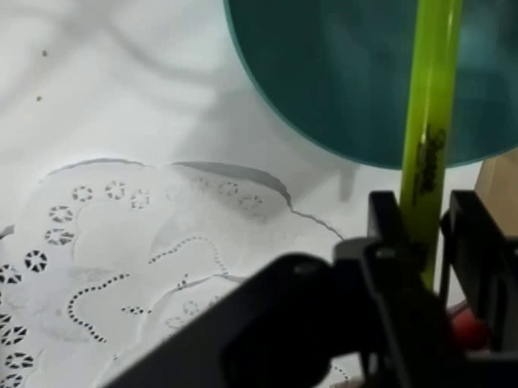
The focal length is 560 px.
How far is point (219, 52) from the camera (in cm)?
27.7
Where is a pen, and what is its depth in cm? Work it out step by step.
Pixel: (435, 44)
Edges: (409, 90), (453, 94)
Apparent span = √((453 - 409)² + (94 - 90)²) = 44 px
Real span ≈ 1.2 cm
Distance from the camera = focal length × real span / apparent span = 560 × 1.2 / 44 = 15.3 cm
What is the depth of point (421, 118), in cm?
15.4
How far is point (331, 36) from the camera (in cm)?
26.8
